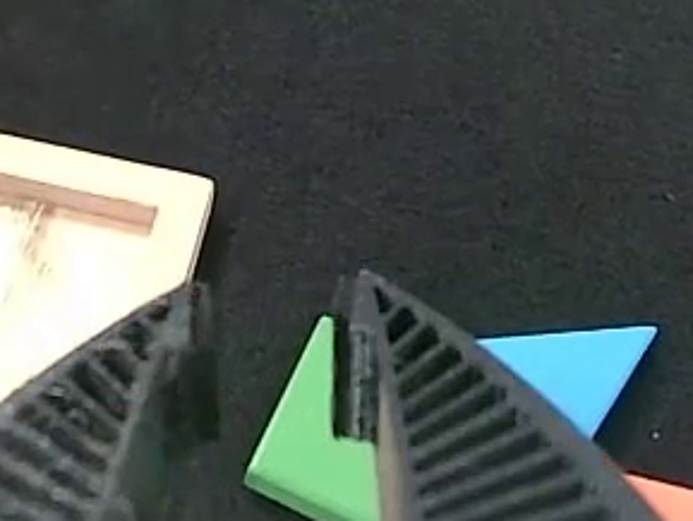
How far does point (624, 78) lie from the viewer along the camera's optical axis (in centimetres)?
28.1

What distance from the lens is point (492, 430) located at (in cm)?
11.0

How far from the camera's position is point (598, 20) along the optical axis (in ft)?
0.958

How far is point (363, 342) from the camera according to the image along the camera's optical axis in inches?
4.89

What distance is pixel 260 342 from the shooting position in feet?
0.732

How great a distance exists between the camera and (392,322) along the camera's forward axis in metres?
0.126

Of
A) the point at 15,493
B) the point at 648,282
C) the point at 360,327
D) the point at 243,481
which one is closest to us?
the point at 15,493

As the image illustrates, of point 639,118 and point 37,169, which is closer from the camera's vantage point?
point 37,169

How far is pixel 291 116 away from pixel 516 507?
16.9cm

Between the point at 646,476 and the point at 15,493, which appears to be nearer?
the point at 15,493

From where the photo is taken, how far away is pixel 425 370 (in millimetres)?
118

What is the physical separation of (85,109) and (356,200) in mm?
67

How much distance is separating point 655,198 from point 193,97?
4.41 inches

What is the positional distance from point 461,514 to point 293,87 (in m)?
0.177

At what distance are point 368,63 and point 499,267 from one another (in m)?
0.064

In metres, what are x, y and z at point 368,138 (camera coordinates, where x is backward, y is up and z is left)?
(-0.257, 0.029, -0.005)

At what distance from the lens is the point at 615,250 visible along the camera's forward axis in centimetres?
25.0

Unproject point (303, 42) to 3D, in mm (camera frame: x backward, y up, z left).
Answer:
(-272, 55, 11)

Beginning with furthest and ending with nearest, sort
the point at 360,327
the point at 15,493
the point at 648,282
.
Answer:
the point at 648,282, the point at 360,327, the point at 15,493

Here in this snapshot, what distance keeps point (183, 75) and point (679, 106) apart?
126 mm

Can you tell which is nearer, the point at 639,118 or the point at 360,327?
the point at 360,327

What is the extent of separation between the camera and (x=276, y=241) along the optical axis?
23.7 cm

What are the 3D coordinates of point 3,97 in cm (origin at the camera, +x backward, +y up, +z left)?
(-24.8, 3.8, 8.0)
